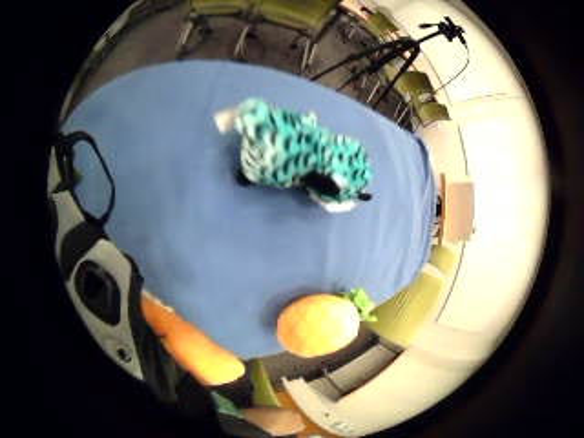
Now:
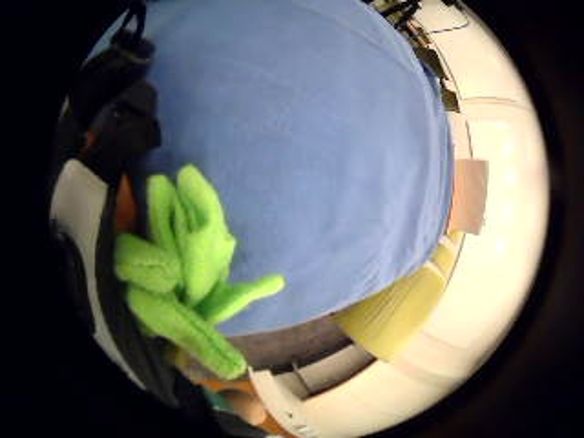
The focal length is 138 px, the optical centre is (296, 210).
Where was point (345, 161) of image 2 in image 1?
[372, 281]
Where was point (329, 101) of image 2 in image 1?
[370, 269]
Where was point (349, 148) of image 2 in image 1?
[373, 277]
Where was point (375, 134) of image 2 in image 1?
[381, 267]
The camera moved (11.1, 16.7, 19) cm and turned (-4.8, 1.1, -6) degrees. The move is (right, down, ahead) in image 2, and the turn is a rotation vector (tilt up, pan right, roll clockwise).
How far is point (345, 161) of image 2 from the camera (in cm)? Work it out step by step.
Match in image 1: (372, 281)
Lens distortion: too large to triangulate
Estimated depth ≈ 6.8 cm
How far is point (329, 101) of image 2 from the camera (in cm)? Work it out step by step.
Match in image 1: (370, 269)
Lens distortion: too large to triangulate
Estimated depth ≈ 5.8 cm
